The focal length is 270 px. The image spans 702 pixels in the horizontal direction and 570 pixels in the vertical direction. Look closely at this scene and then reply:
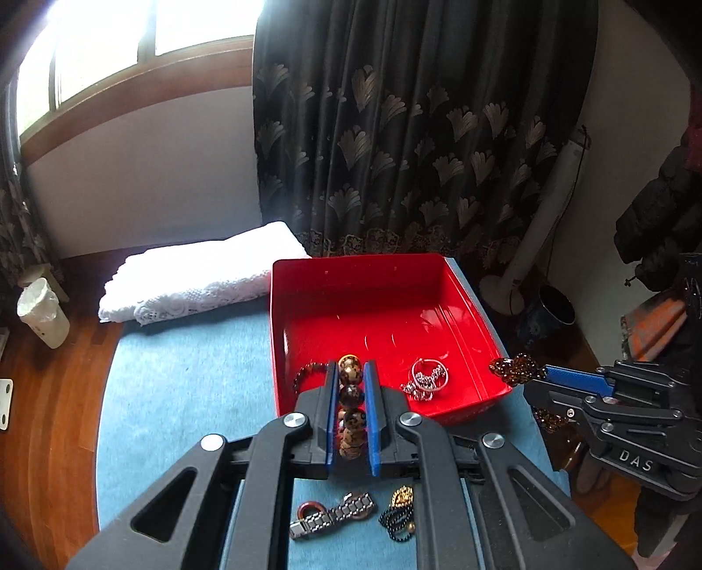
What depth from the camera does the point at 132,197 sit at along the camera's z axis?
30.57 inches

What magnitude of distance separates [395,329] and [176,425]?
31.0cm

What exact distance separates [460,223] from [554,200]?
42.0cm

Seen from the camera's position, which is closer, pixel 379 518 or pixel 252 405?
pixel 379 518

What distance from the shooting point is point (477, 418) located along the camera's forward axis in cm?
28.5

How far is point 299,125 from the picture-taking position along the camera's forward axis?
653 millimetres

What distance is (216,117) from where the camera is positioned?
639 mm

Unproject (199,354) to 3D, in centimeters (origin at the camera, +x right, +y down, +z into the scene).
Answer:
(-19.4, 7.1, 30.0)

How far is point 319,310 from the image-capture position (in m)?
0.374

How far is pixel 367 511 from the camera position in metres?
0.201

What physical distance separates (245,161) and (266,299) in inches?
25.81

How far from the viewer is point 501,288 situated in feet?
3.834

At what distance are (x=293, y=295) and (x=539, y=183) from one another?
115.3 cm

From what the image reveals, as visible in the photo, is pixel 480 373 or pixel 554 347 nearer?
pixel 480 373

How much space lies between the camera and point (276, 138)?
749 mm

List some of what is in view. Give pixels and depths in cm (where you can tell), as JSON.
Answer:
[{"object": "wooden bead bracelet", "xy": [351, 411]}, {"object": "black bead string", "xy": [399, 510]}, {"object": "blue counter", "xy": [184, 386], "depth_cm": 26.6}]

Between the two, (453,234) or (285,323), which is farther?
(453,234)

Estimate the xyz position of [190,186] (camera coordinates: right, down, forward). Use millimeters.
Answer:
(-602, -418, 814)
